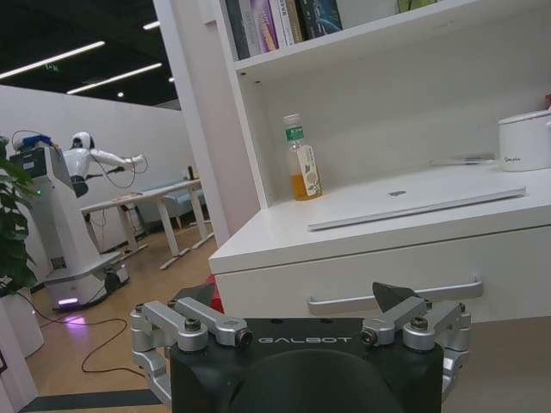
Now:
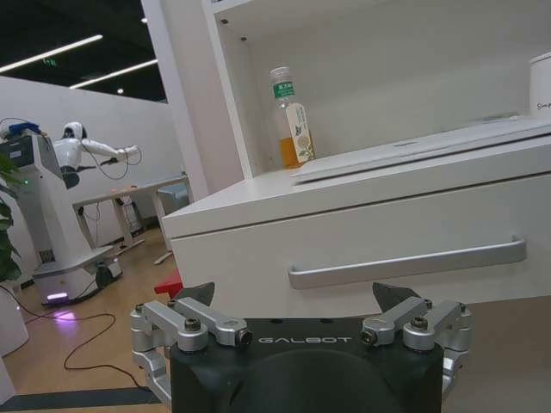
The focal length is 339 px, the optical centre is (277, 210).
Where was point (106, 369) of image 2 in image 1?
[122, 372]
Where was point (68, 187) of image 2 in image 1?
[77, 196]
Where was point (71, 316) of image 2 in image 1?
[83, 320]
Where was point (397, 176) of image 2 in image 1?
[390, 232]
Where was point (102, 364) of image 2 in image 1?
[119, 367]
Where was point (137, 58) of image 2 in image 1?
[137, 62]
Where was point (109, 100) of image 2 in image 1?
[112, 107]
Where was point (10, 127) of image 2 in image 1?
[24, 140]
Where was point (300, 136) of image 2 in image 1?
[309, 173]
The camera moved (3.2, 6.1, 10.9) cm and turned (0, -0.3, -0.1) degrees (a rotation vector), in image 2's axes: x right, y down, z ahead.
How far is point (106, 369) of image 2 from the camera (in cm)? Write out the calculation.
Match in image 1: (122, 372)
Lens distortion: small
With the camera's turn undone = (122, 372) rotated by (0, 0.3, 0.1) degrees = (124, 371)
Parallax in x = 124 − 106 = 18 px
Pixels from centre = 124 − 277 = -153 px
Depth = (focal length × move right − pixels from centre × move ahead) ÷ parallax = (339 × 3.2 − (-153) × 10.9) ÷ 18 = (1084.8 − (-1667.7)) ÷ 18 = 2752.5 ÷ 18 = 152.9 cm
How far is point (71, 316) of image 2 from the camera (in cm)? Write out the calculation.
Match in image 1: (83, 320)
Lens distortion: small
With the camera's turn undone = (83, 320) rotated by (0, 0.3, 0.1) degrees = (85, 319)
Parallax in x = 85 − 71 = 14 px
Pixels from centre = 85 − 277 = -192 px
Depth = (focal length × move right − pixels from centre × move ahead) ÷ parallax = (339 × 3.2 − (-192) × 10.9) ÷ 14 = (1084.8 − (-2092.8)) ÷ 14 = 3177.6 ÷ 14 = 227.0 cm
